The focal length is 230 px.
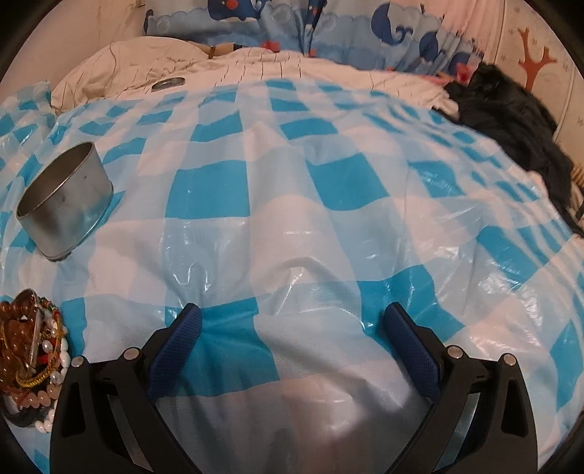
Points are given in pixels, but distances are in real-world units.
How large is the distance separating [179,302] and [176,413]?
56 mm

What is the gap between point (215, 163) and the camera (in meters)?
0.161

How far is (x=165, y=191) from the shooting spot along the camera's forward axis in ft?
0.450

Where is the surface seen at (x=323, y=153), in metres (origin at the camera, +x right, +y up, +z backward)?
(0.027, 0.082, -0.189)

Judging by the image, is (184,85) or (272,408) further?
(184,85)

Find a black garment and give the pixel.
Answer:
(511, 120)

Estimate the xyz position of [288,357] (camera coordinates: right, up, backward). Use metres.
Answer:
(-0.002, -0.044, -0.081)

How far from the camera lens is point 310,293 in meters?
0.104

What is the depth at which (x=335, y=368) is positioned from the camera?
7.5cm

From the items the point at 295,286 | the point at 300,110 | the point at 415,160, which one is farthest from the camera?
the point at 300,110

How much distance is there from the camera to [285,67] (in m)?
0.522

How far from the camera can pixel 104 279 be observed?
94 mm

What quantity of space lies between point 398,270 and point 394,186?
0.258ft

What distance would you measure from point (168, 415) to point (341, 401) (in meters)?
0.068

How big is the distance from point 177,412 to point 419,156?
28.5 centimetres

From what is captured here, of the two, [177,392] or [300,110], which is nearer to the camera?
[177,392]

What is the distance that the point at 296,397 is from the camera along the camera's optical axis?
0.222 ft

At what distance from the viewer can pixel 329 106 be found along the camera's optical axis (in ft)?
1.041
